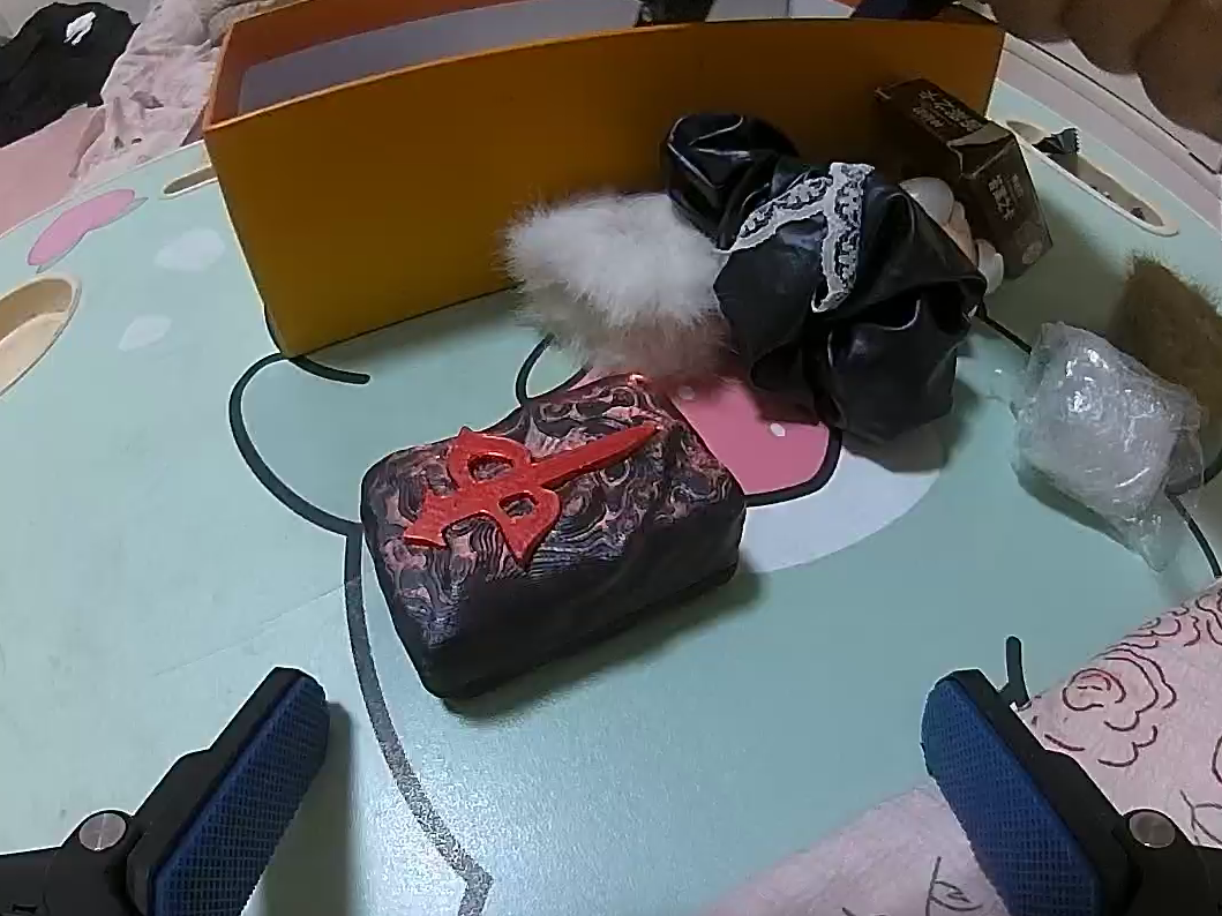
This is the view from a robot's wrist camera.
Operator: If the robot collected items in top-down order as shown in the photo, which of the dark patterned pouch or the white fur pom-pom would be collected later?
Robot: the dark patterned pouch
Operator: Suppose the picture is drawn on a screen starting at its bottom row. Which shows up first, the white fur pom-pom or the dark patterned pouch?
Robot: the dark patterned pouch
